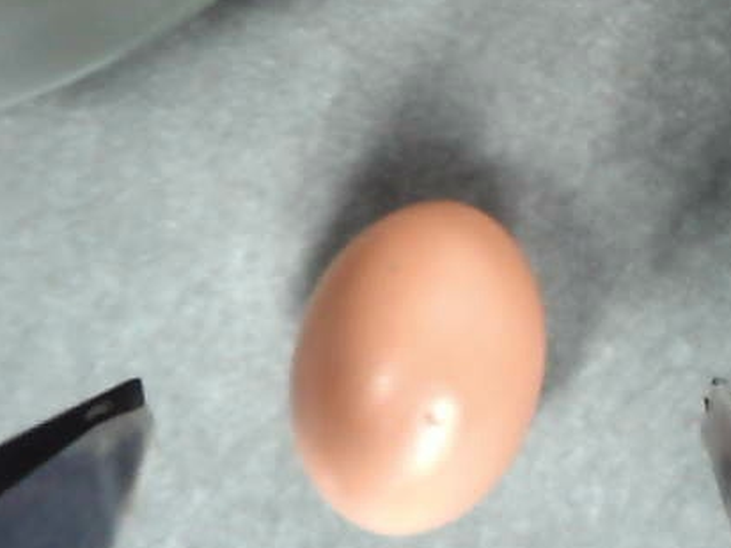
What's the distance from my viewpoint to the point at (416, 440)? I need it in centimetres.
13.0 cm

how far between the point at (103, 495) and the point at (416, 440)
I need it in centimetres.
4.6 cm

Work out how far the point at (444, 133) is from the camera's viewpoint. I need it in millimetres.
155 mm

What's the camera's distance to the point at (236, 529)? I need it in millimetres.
181 mm

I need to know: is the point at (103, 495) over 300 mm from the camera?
no

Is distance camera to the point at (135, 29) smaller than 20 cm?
yes

